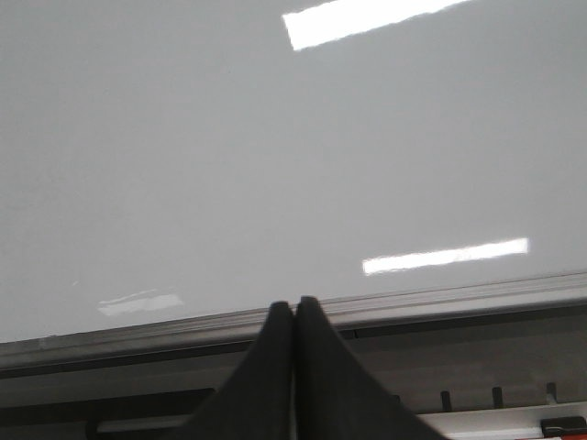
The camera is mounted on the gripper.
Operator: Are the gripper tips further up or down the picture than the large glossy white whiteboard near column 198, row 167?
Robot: down
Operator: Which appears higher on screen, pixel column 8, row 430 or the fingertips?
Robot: the fingertips
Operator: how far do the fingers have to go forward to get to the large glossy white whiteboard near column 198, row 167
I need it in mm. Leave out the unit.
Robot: 247
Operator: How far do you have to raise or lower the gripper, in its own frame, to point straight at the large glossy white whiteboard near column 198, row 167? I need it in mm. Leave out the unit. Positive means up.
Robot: -22
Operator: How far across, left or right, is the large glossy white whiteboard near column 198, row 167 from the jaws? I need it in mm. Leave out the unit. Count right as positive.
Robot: -75
